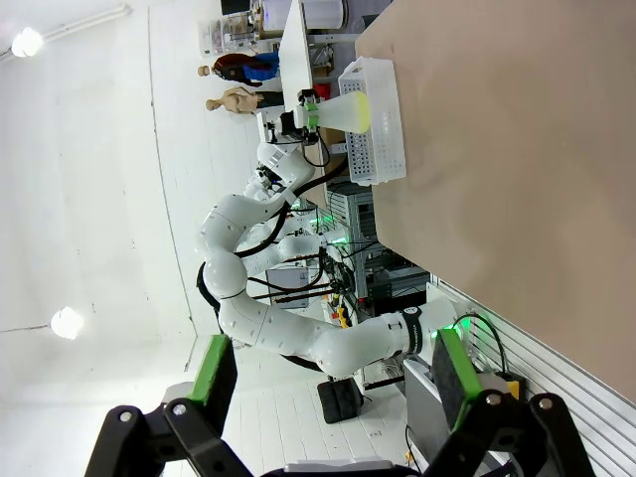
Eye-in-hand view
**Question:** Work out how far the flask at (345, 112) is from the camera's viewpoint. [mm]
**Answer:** ~791 mm

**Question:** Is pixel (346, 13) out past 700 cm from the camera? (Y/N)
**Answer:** N

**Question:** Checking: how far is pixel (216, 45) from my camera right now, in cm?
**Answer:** ~398.3 cm

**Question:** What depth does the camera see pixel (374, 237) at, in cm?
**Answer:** ~195.8 cm

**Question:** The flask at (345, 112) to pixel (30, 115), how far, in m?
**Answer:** ~4.902 m

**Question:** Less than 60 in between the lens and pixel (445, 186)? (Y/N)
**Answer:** Y

